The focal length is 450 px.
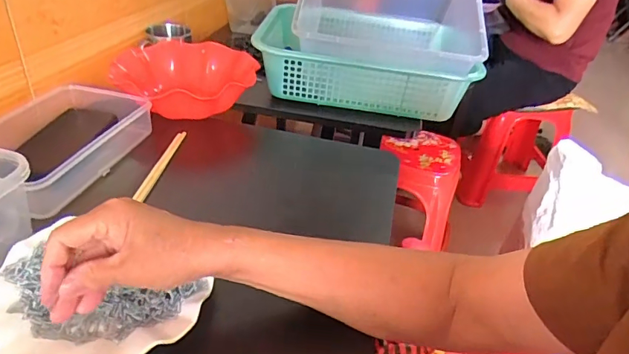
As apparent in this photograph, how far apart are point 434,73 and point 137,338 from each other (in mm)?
554

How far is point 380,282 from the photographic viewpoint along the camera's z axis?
36.9 centimetres

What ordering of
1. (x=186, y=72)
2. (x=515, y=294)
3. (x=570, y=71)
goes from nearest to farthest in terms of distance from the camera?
(x=515, y=294) → (x=186, y=72) → (x=570, y=71)

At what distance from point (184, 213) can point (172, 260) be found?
359mm

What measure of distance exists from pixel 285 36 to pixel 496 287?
0.73 meters

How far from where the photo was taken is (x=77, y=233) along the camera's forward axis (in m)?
0.32

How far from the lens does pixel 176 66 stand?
0.81 meters

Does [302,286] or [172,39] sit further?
[172,39]

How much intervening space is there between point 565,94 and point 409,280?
1509 millimetres

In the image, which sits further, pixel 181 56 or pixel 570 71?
pixel 570 71

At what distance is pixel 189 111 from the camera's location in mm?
674

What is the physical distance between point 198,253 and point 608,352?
270 mm

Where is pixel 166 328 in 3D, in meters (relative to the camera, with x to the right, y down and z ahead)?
(-0.120, 0.123, 0.365)

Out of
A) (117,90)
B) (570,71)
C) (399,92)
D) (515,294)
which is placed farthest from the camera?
(570,71)

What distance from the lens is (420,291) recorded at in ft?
1.21

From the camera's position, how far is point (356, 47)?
66.8cm

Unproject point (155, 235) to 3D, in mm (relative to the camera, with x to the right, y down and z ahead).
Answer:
(-116, 43, 328)

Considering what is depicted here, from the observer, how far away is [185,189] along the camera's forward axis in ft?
2.21

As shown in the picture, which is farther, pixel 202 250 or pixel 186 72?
pixel 186 72

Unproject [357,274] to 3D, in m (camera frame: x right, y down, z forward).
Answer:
(0.035, 0.080, 0.367)

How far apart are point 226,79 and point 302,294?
0.54 meters

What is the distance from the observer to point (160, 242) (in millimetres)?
327

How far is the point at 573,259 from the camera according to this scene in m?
0.29
